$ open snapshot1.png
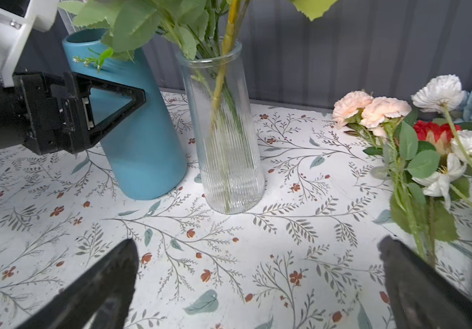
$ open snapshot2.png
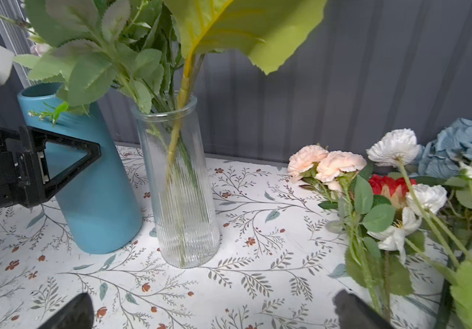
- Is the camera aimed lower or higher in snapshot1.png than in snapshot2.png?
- Lower.
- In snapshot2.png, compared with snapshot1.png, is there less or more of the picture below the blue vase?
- Less.
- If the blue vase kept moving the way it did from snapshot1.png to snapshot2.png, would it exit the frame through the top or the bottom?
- The bottom.
